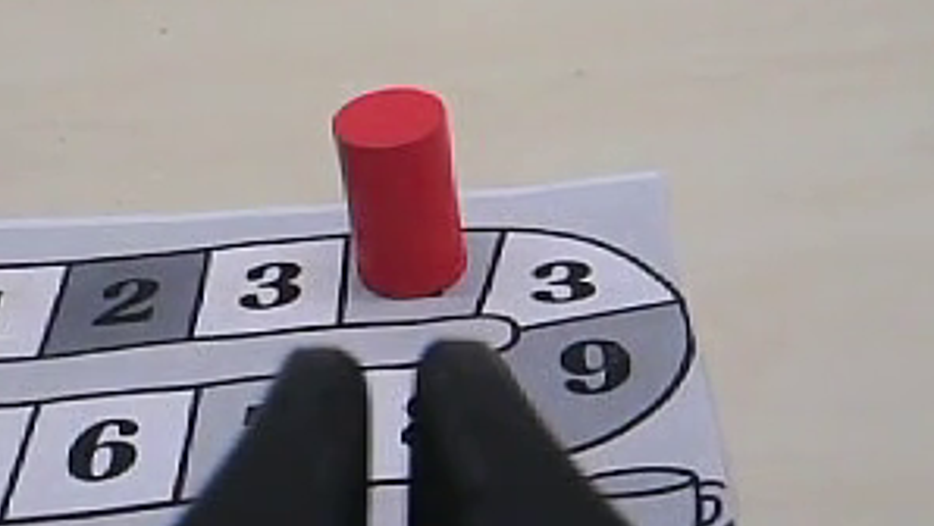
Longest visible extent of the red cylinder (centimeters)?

6.3 centimetres

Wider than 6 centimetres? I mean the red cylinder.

No

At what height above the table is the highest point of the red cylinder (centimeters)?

5.2 centimetres

